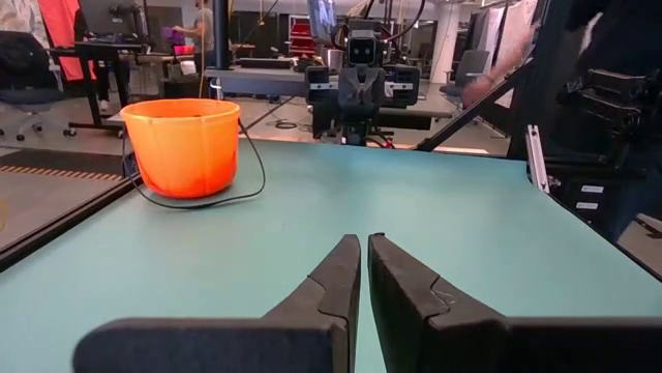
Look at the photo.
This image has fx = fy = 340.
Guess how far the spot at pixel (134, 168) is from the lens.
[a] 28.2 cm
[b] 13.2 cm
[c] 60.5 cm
[c] 60.5 cm
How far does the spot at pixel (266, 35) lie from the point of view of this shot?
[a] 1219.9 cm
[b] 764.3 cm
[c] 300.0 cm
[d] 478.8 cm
[d] 478.8 cm
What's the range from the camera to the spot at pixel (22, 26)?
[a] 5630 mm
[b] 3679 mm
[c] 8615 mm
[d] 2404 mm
[b] 3679 mm
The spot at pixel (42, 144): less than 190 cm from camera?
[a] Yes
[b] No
[b] No
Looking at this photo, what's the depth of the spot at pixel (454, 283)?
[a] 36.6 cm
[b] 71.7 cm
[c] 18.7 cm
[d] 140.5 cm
[a] 36.6 cm
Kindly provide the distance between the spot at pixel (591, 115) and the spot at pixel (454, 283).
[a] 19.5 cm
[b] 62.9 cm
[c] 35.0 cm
[b] 62.9 cm
